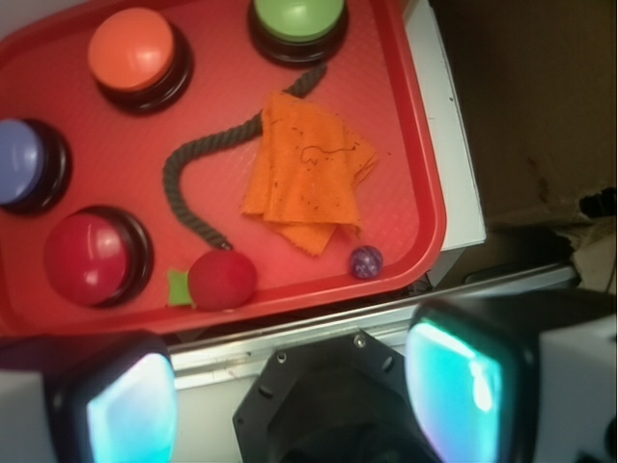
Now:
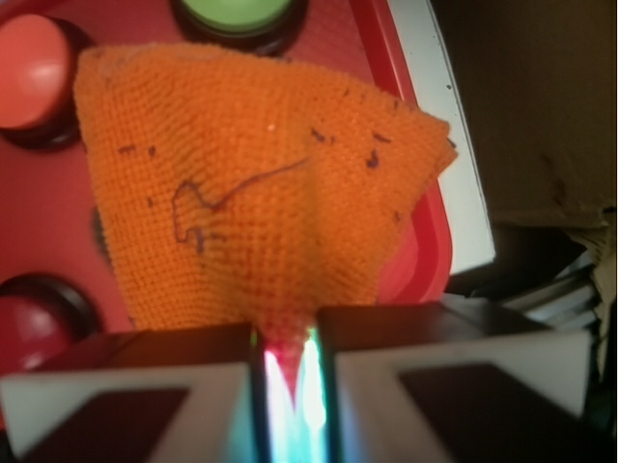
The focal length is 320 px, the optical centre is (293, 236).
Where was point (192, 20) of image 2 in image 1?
[262, 32]
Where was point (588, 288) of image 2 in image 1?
[569, 270]
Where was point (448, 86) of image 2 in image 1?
[450, 98]
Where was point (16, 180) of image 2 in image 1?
[109, 133]
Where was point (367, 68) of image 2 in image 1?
[387, 79]
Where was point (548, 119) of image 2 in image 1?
[533, 128]
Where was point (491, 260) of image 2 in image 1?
[482, 242]
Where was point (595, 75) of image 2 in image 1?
[566, 89]
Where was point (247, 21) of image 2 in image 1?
[302, 35]
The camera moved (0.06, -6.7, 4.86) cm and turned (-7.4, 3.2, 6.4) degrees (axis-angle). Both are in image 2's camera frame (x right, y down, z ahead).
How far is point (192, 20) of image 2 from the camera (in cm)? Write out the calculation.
Same point in image 1: (262, 32)
Lens distortion: too large to triangulate
Depth: about 18.2 cm
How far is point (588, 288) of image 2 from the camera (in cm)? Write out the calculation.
Same point in image 1: (569, 270)
Lens distortion: too large to triangulate
Depth: about 21.1 cm
